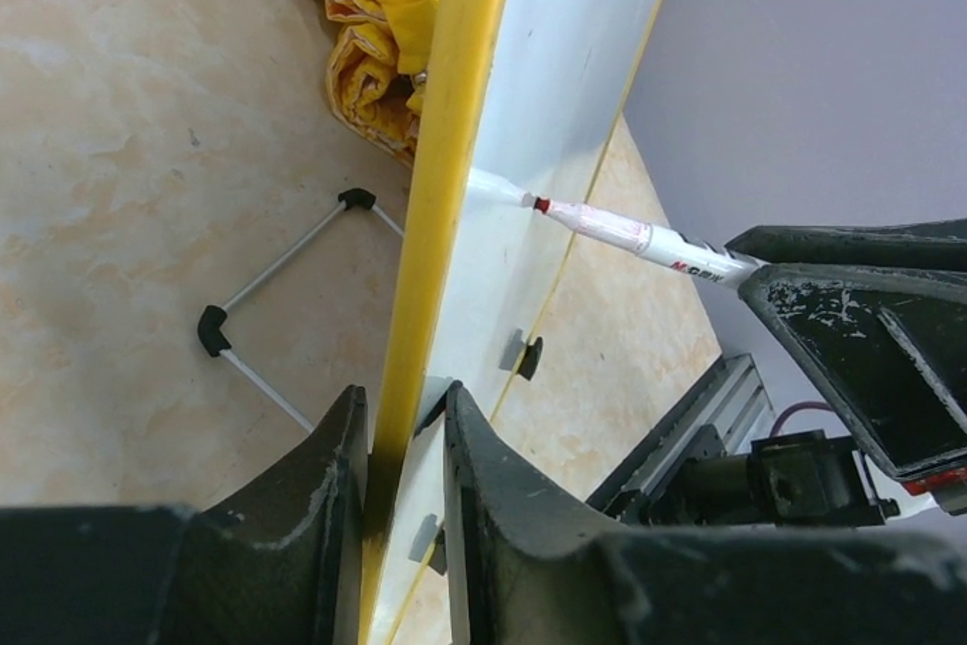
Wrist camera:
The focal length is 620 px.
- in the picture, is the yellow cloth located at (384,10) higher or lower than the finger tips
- higher
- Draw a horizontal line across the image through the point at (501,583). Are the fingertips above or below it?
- above
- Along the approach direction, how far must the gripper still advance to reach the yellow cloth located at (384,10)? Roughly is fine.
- 0.30 meters
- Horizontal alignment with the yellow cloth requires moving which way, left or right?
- left
